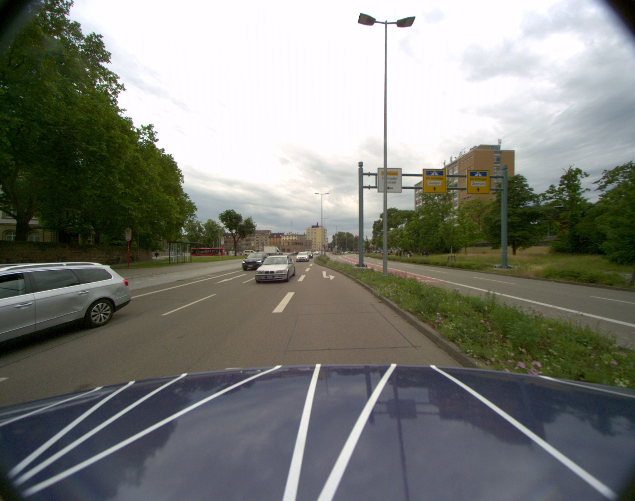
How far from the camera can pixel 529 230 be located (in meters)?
29.7

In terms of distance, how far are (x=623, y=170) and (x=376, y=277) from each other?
27275 millimetres

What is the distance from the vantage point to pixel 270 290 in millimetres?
10014

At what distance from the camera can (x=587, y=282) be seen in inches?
422

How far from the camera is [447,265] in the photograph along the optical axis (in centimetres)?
2331

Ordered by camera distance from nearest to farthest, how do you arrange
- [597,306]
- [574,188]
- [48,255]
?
[597,306] < [48,255] < [574,188]

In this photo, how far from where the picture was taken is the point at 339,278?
44.3 feet

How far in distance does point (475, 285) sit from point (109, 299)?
1385cm

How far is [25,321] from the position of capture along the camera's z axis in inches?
150

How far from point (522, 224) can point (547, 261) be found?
914cm

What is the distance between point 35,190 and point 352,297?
85.3 ft

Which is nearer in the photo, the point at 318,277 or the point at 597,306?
the point at 597,306

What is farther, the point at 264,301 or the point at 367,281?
the point at 367,281

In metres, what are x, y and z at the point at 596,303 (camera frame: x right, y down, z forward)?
(8.99, 1.64, 7.23)

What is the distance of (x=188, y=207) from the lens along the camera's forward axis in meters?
35.7

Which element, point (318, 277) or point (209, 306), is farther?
point (318, 277)

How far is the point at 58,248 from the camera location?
1833 cm

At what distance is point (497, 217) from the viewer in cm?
2922

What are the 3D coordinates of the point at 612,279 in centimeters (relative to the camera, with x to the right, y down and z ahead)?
(1305, 120, 991)

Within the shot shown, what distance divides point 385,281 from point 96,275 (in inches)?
376

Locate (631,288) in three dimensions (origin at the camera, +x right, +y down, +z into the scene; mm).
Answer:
(13222, 1479, 9417)

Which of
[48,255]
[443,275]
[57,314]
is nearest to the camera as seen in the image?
[57,314]

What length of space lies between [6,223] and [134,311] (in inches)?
2012
